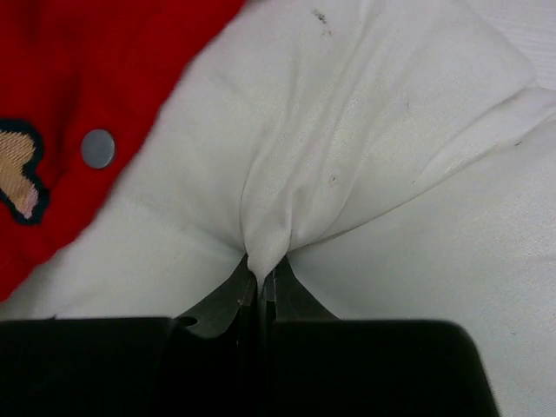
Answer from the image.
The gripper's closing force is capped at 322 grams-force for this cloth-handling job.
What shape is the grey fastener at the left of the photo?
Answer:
It is round, like a small disc.
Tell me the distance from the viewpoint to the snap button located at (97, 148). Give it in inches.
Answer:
6 inches.
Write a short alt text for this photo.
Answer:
A black gripper pinches white cloth beside a red fabric item with an embroidered patch.
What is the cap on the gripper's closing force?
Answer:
322 grams-force
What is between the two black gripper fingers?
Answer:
A pinched fold of white fabric
